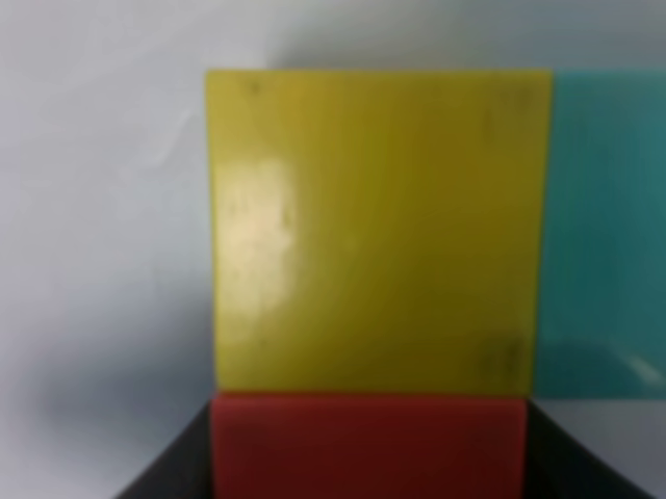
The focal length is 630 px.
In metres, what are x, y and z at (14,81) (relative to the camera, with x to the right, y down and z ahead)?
(-0.057, -0.030, 0.113)

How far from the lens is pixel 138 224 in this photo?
11.8 cm

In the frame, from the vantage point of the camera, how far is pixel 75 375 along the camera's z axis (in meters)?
0.12

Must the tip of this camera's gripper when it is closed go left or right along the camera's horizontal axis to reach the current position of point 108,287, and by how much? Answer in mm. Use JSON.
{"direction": "left", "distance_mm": 45}

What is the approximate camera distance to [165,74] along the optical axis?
11.2 centimetres

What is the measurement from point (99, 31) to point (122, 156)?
0.02 m

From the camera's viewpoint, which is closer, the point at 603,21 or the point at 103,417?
the point at 603,21

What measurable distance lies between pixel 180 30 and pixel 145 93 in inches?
0.50

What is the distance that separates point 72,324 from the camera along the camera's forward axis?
0.399 ft

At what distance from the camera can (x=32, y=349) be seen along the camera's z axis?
0.12 metres

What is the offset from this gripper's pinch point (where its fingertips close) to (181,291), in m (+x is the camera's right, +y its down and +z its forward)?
(-0.031, -0.022, 0.000)

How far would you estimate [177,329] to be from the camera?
12.1cm

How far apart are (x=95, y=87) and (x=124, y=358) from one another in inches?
1.99

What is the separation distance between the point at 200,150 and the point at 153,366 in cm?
4.3

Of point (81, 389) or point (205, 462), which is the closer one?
point (205, 462)

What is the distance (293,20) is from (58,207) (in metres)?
0.05

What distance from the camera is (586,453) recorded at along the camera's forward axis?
97mm

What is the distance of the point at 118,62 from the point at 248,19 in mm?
25

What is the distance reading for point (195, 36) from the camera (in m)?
0.11

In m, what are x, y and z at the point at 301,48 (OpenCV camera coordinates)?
(-0.006, -0.034, 0.108)

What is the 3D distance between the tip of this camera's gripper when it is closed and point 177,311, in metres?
0.04

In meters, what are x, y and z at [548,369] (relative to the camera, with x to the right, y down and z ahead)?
(0.033, 0.019, 0.100)

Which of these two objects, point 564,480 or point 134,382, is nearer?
point 564,480

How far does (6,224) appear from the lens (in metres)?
0.12
